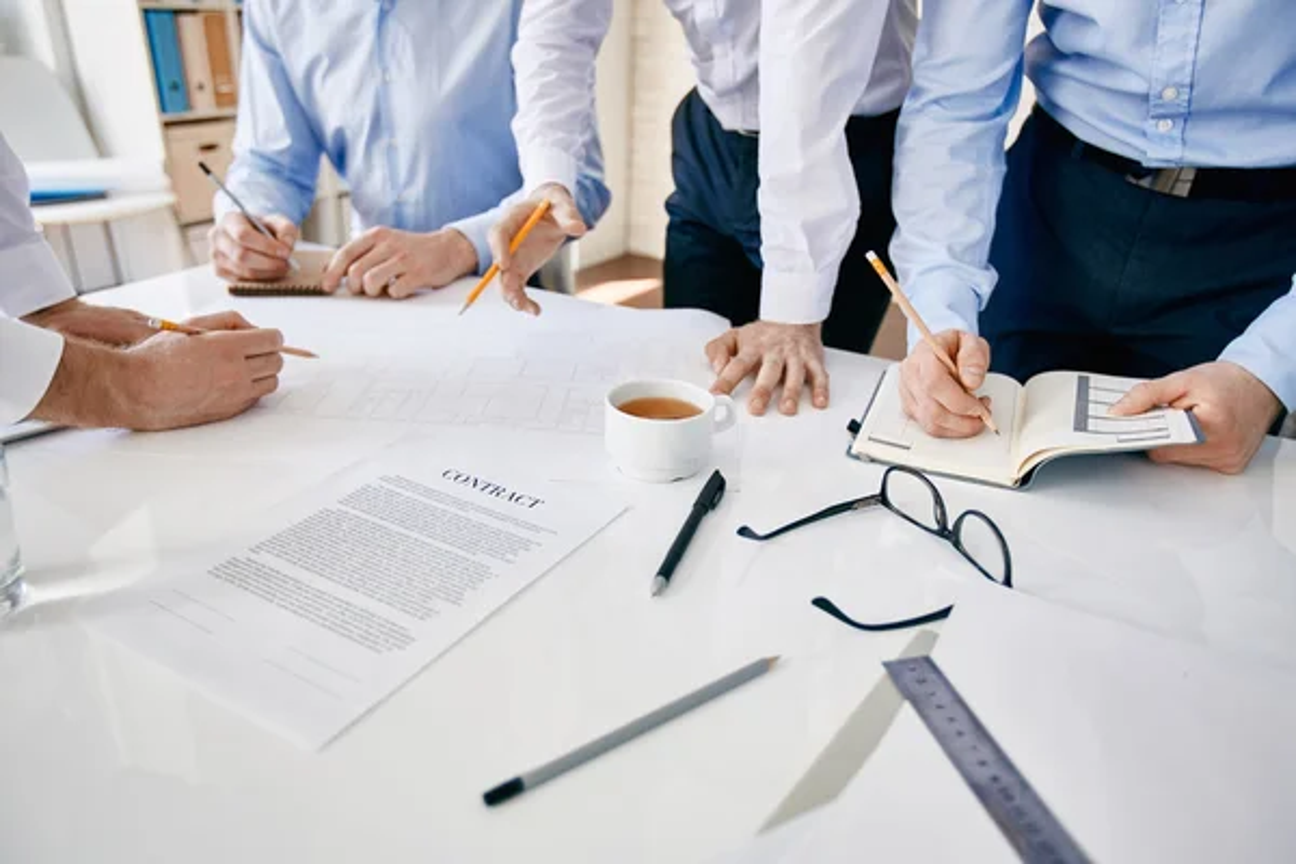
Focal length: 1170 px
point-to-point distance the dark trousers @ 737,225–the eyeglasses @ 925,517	0.562 meters
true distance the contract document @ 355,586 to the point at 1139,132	0.748 meters
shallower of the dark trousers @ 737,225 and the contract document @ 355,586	The contract document
